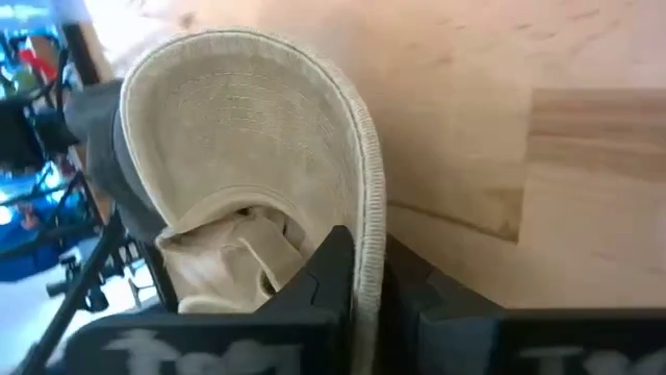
Pixel <194, 173> appears at a camera distance of 0.159 meters.
The range from the camera to pixel <239, 201> is 0.161 meters.
The depth of pixel <589, 102> is 0.072 meters.
The distance from the camera to pixel <240, 152> is 0.151 meters.
The distance from the camera to pixel <537, 174> is 0.085 meters.
The camera is separated from pixel <230, 22> by 0.169 meters.
Seen from the camera, pixel <85, 297> lies at a depth of 0.544 meters.
The estimated distance from pixel <537, 174> to pixel <230, 22> is 0.155 meters.
